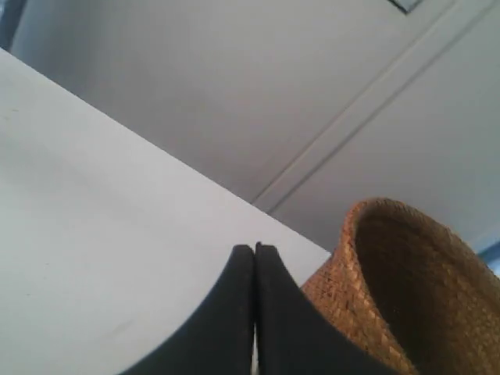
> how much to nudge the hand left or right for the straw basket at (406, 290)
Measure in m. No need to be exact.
Best guess: 0.20 m to the right.
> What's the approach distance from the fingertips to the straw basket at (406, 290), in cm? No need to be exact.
Around 31 cm forward.
